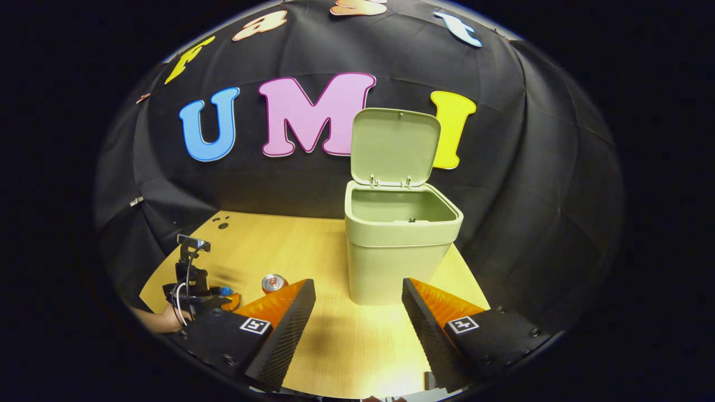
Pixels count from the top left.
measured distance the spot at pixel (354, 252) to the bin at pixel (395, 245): 7 cm.
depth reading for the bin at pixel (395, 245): 26 cm.
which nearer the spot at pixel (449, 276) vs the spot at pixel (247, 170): The spot at pixel (449, 276).
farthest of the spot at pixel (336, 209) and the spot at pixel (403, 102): The spot at pixel (336, 209).
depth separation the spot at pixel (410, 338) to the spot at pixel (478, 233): 41 cm.
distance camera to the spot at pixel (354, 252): 28 cm.
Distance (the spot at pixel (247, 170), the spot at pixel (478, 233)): 102 cm.
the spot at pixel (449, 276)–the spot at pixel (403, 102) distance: 60 cm.
